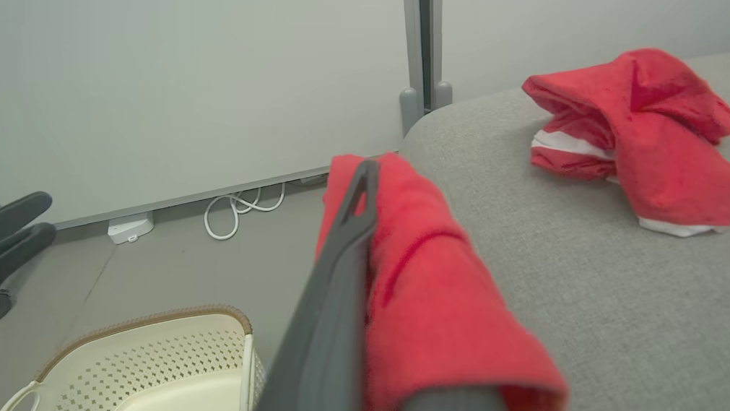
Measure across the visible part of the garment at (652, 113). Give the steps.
Physical span ≈ 10.1 cm
Endpoints: (616, 177), (682, 62)
Span in pixels = √((682 − 616)² + (177 − 62)²) = 133 px
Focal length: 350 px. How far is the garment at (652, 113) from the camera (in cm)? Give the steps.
Depth = focal length × physical span / span in pixels = 350 × 10.1 / 133 = 26.6 cm
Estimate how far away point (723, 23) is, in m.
0.804
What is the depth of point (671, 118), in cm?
26.3
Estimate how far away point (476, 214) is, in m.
0.319
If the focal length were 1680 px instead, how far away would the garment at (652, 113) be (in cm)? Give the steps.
Depth = focal length × physical span / span in pixels = 1680 × 10.1 / 133 = 127.6 cm
